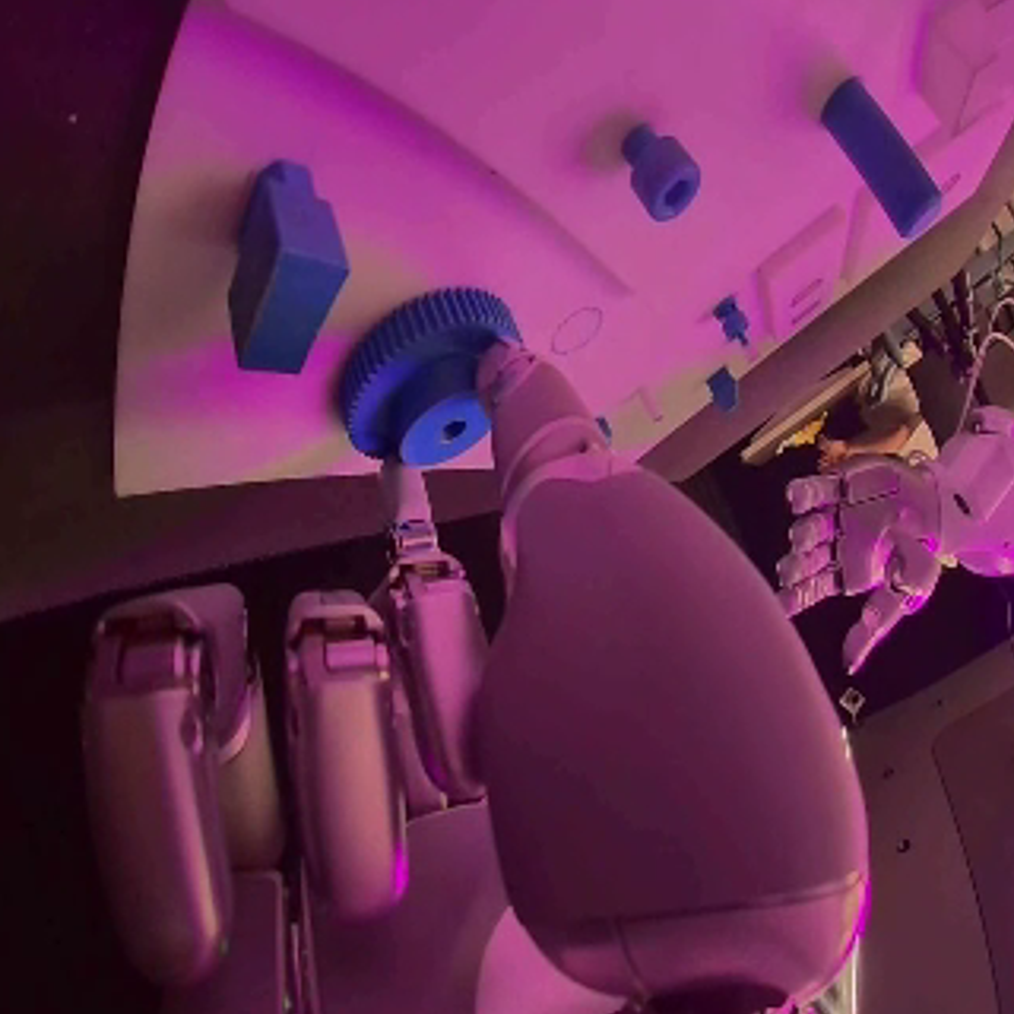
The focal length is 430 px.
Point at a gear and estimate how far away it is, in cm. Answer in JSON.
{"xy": [429, 375], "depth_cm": 11.2}
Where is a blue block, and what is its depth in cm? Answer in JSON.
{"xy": [289, 264], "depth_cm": 5.0}
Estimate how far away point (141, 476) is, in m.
0.098
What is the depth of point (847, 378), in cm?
123.3
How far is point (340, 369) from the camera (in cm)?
11.2
